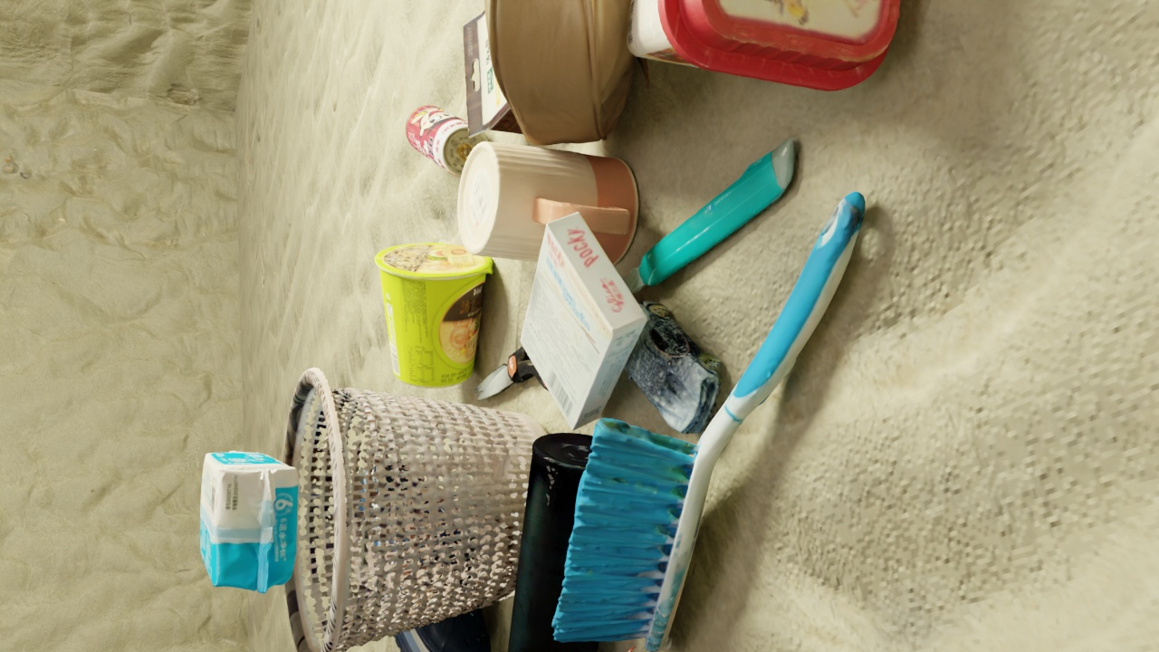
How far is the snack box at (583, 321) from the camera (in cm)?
55.7
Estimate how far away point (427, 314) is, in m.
0.76
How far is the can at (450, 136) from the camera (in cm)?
86.7
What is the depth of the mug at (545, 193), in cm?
57.9
